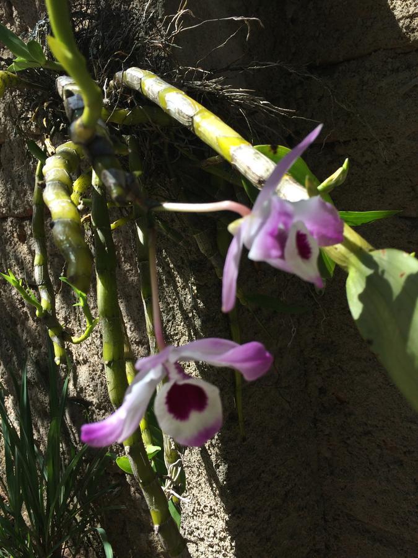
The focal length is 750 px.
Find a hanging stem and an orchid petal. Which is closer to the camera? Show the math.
Hanging stem: at (43, 266), depth ≈ 39.5 cm
Orchid petal: at (228, 356), depth ≈ 21.1 cm
Comparison: 21.1 < 39.5
Answer: orchid petal
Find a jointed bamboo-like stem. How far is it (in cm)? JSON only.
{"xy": [230, 147], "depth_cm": 24.7}
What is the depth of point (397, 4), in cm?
37.3
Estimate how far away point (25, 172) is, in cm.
48.8
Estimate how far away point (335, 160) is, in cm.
41.2
